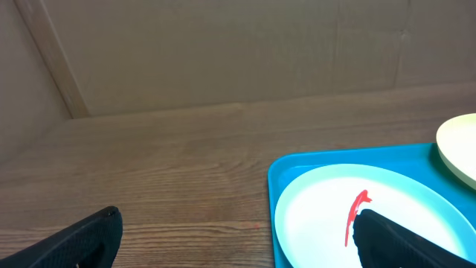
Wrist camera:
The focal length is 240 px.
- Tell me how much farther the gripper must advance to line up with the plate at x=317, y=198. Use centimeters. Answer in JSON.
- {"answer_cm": 16.8}
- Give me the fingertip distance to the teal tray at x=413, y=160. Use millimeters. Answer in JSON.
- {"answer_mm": 357}
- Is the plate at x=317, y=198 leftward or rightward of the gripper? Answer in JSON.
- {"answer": "right"}
